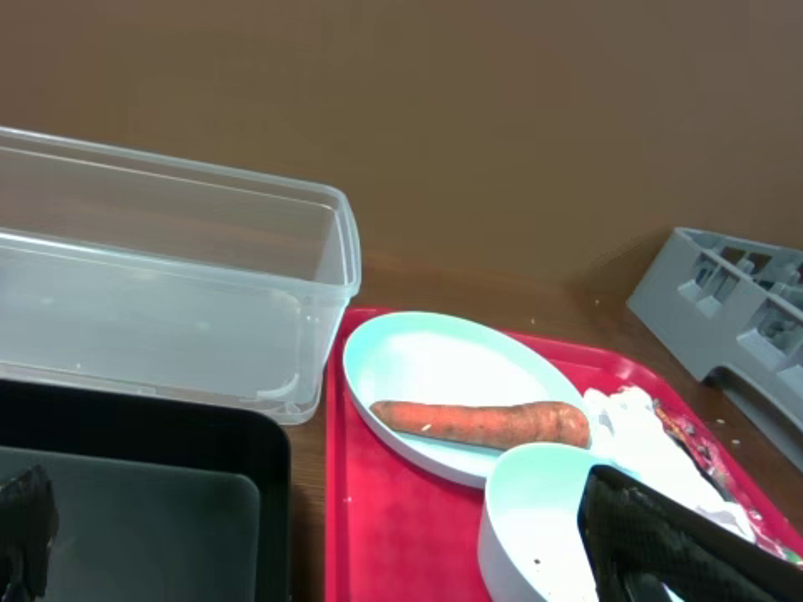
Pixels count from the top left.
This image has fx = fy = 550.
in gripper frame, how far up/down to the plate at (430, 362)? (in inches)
Down 6.5 in.

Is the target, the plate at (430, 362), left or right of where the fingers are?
Right.

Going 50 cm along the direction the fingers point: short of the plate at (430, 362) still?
No.

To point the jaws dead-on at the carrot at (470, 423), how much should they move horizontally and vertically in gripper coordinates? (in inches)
Right 3.8 in and down 6.0 in.

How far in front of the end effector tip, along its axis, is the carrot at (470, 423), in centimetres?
21.0 cm.

